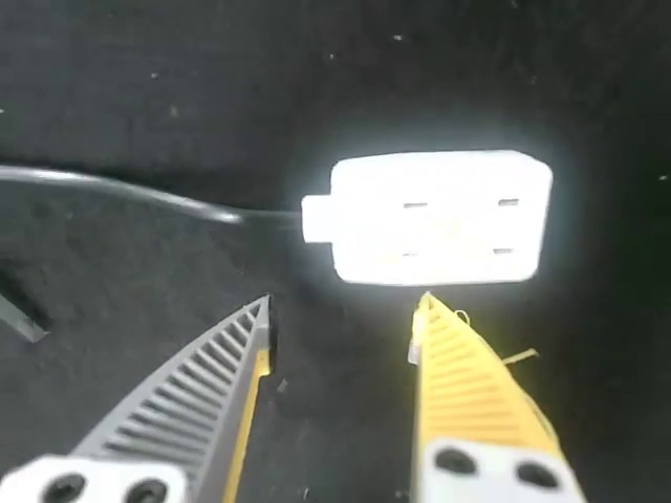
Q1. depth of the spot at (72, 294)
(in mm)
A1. Depth: 137 millimeters.

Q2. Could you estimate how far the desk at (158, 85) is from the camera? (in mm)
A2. It's about 120 millimeters away.

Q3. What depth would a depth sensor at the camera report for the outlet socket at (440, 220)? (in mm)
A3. Approximately 112 millimeters.

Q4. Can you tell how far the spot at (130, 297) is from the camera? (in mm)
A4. It's roughly 138 millimeters from the lens.

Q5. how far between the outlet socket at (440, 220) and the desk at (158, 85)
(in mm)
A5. Approximately 77 millimeters.

